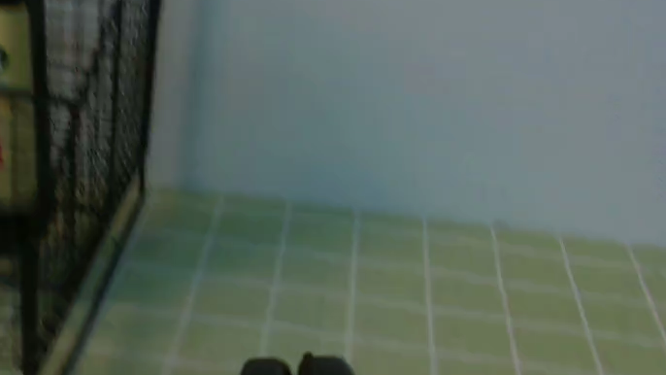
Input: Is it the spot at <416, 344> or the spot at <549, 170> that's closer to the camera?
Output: The spot at <416, 344>.
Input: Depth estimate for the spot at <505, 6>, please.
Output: 57.7 centimeters.
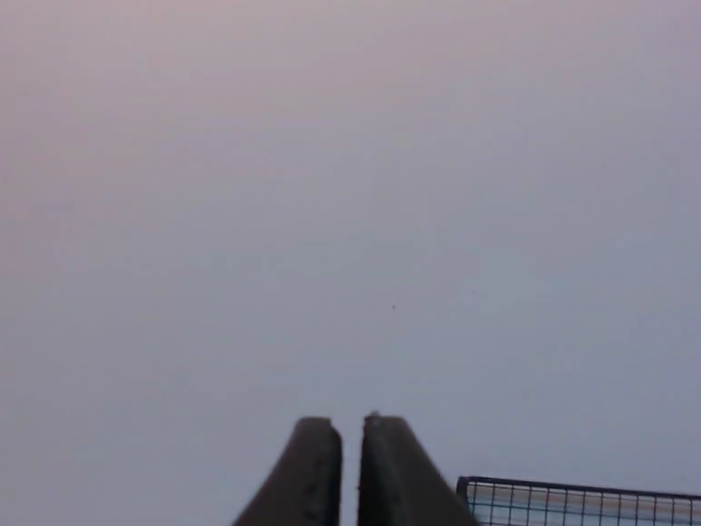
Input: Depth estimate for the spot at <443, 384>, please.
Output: 58.5 centimeters.
